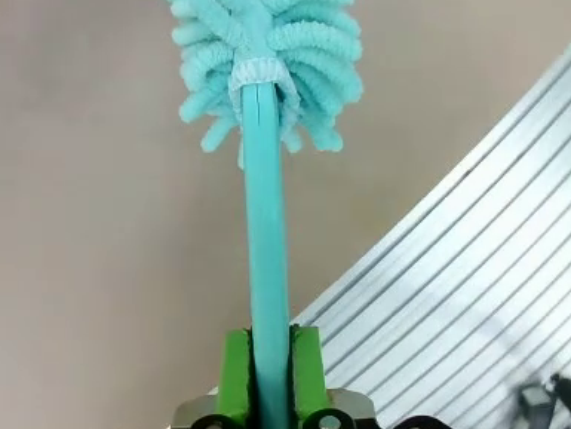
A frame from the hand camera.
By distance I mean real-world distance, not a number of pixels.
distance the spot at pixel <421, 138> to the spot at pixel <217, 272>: 178 mm
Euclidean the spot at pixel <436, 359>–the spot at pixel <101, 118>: 455 mm
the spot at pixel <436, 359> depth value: 598 mm
